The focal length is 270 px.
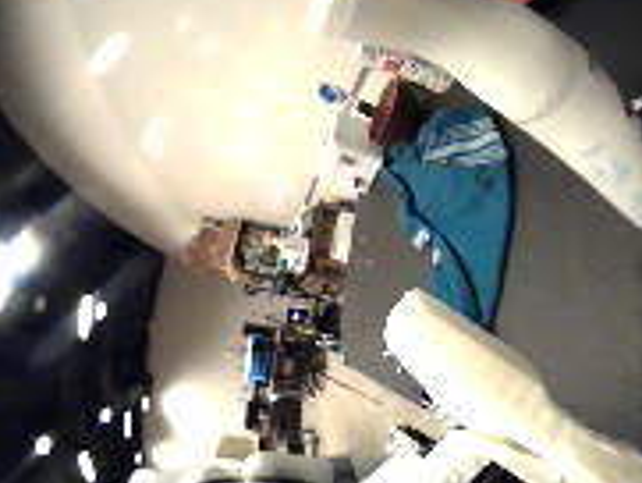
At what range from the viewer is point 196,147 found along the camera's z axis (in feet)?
5.39

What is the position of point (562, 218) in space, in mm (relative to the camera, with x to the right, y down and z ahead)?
(232, -20, 192)

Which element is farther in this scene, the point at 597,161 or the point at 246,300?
the point at 246,300

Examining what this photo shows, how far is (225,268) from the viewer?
8.167 ft

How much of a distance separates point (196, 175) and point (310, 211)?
3.262ft

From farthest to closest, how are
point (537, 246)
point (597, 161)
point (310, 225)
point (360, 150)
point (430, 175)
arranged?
point (310, 225) → point (360, 150) → point (430, 175) → point (537, 246) → point (597, 161)

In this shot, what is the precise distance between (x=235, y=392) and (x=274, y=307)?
200.0 cm

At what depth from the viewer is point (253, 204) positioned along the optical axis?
2.27m

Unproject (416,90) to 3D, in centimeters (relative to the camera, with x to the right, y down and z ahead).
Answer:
(25.4, -42.9, 65.0)

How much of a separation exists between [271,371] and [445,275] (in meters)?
4.82

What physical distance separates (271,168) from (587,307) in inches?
67.20

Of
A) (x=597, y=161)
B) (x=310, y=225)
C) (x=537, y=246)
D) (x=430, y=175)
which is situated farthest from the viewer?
(x=310, y=225)

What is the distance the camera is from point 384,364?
1.718 ft

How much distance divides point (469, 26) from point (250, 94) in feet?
4.18

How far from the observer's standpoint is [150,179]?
2276 mm

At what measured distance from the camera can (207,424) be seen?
4.81 m

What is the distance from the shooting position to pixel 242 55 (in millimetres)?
928

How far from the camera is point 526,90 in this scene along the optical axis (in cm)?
7.5

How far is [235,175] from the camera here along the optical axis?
1.88 m

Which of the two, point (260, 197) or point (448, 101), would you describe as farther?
point (260, 197)

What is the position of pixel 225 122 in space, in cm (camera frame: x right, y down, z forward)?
(-53.7, -62.0, 135.6)

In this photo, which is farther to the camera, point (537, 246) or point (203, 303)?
point (203, 303)

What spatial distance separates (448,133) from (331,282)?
58.44 inches
